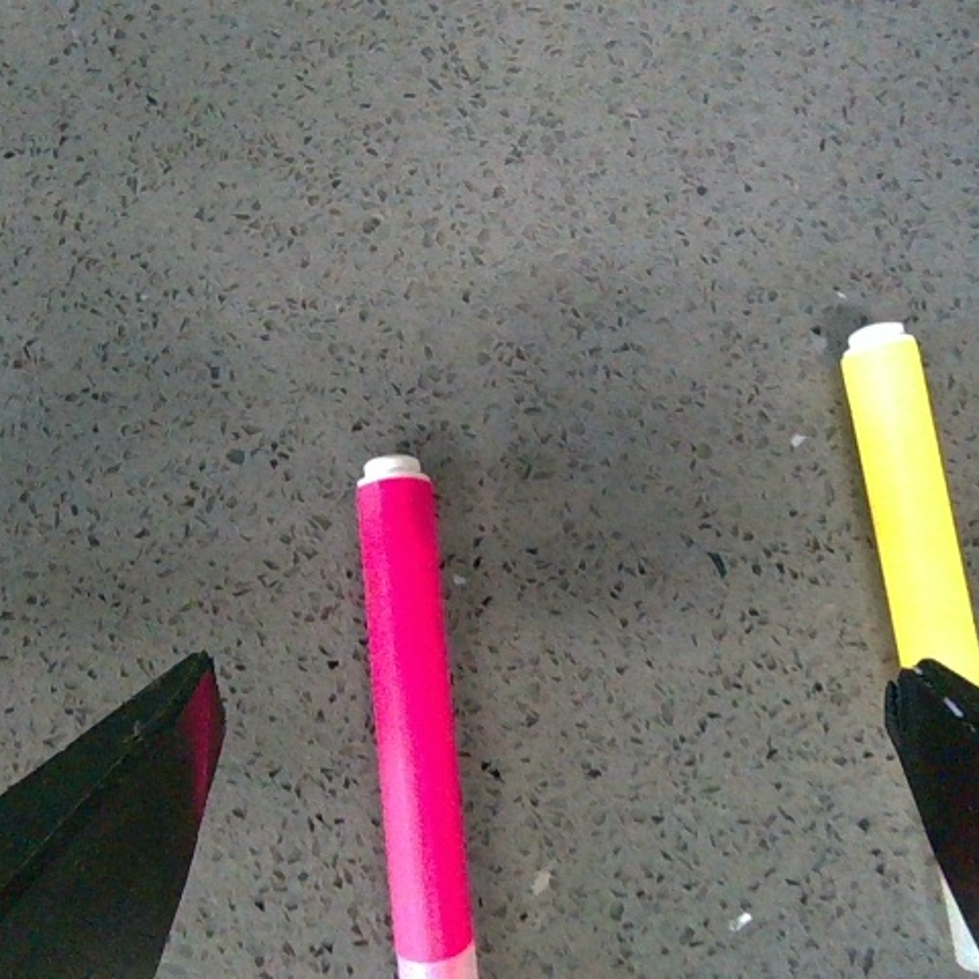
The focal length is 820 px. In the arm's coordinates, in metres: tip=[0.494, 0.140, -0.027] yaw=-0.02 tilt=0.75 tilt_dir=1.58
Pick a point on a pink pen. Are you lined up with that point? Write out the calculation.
Pink pen: at (396, 494)
Going straight down, the gripper lands at: (520, 684)
Error right in the picture: about -0.026 m
Error up in the picture: about 0.036 m
Picture right, in the arm's axes = (cos(yaw), sin(yaw)) = (cos(-0.02), sin(-0.02)) = (1.000, -0.020)
Picture up, in the arm's axes = (-sin(yaw), cos(yaw)) = (0.020, 1.000)
Move = error right * picture right + error up * picture up = -0.026 * (1.000, -0.020) + 0.036 * (0.020, 1.000) = (-0.025, 0.037) m
Goal = tip + move = (0.494, 0.140) + (-0.025, 0.037) = (0.469, 0.177) m
Distance to move = sqrt((-0.025)^2 + 0.037^2) = 0.045 m
Lined up (within 0.02 m)? 0.045 >= 0.02, so no
